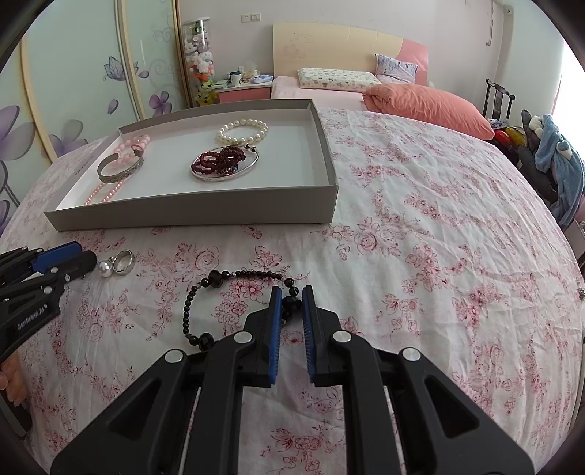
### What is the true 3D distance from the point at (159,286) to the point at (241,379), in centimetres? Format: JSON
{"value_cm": 10.3}

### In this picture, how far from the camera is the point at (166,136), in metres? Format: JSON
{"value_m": 0.276}

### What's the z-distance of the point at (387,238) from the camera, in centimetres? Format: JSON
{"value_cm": 15.8}

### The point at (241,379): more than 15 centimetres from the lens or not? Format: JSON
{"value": false}

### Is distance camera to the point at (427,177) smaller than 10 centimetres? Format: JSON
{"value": false}

